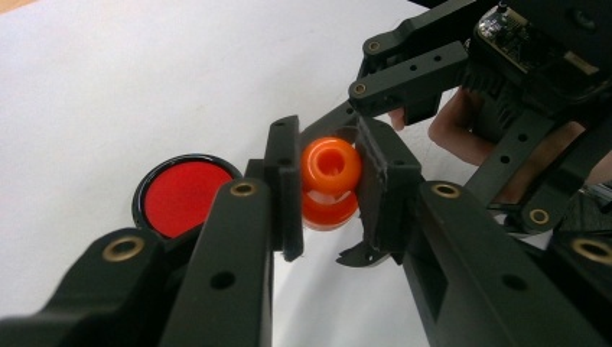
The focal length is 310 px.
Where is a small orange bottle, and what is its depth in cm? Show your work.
Pixel: (329, 156)
Endpoints: (331, 138), (331, 229)
Size in pixels = 229 - 138 = 91 px
True size ≈ 3.2 cm
Distance = focal length · true size / size in pixels = 310 · 3.2 / 91 = 10.9 cm
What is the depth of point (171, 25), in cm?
30.8
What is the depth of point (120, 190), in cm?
20.1
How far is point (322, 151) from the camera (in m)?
0.103
